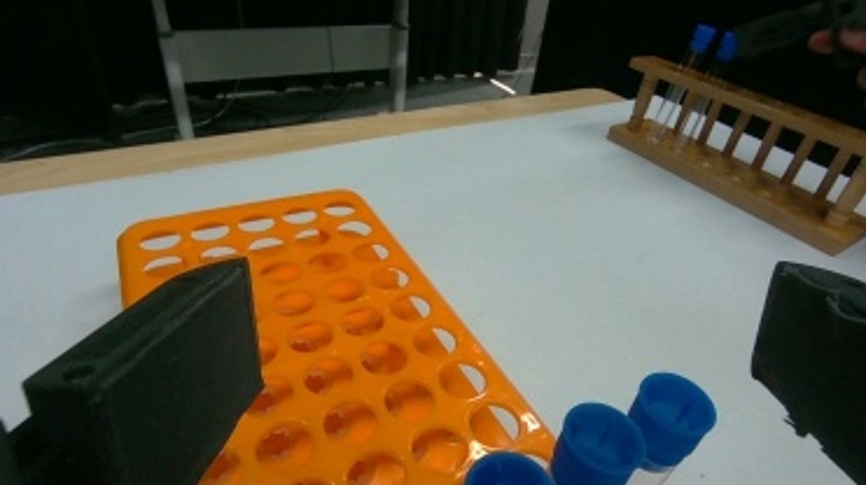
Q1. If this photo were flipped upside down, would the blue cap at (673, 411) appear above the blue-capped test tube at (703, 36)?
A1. yes

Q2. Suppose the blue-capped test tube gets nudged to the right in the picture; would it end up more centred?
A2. no

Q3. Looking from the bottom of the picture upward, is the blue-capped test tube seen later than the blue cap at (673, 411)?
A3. yes

